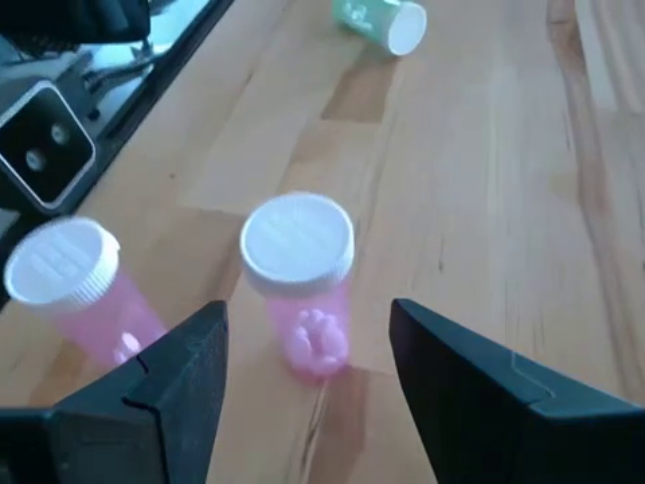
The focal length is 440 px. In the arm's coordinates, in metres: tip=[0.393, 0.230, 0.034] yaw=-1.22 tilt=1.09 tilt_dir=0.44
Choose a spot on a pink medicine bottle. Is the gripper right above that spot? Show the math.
Pink medicine bottle: pixel (297, 246)
Where the gripper would land: (316, 316)
Error right in the picture ≈ -0.001 m
Error up in the picture ≈ 0.005 m
Picture right, in the arm's axes = (cos(yaw), sin(yaw)) = (cos(-1.22), sin(-1.22)) = (0.344, -0.939)
Picture up, in the arm's axes = (-sin(yaw), cos(yaw)) = (0.939, 0.344)
Move = error right × picture right + error up × picture up = -0.001 × (0.344, -0.939) + 0.005 × (0.939, 0.344) = (0.004, 0.003) m
New position = tip + move = (0.393, 0.230) + (0.004, 0.003) = (0.397, 0.233) m
Distance to move = √(0.004² + 0.003²) = 0.005 m
Lined up (within 0.02 m)? 0.005 < 0.02, so yes
